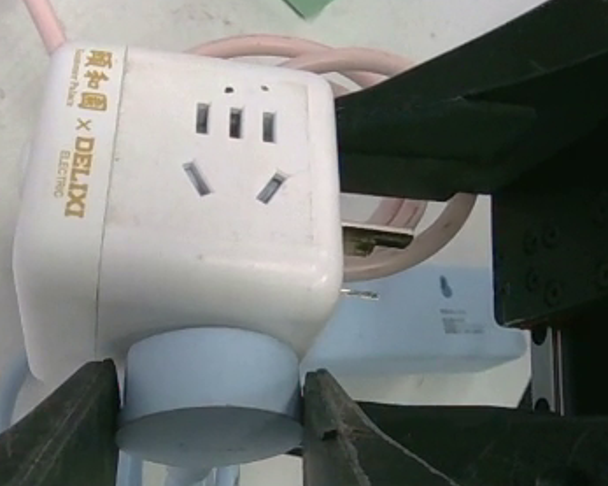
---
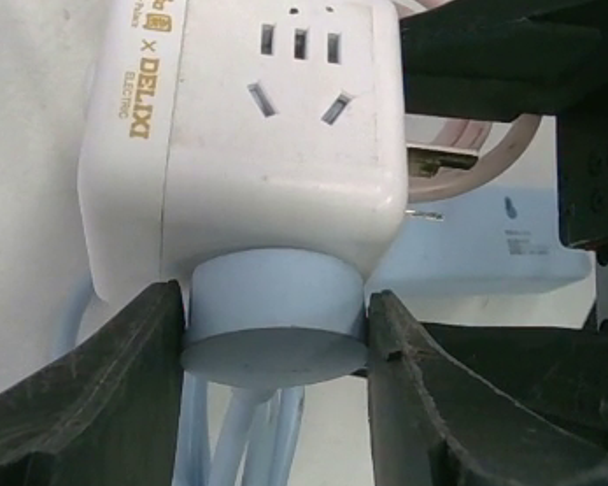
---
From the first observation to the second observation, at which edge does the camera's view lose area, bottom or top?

top

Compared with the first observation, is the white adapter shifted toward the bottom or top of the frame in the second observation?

top

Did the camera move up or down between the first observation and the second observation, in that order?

down

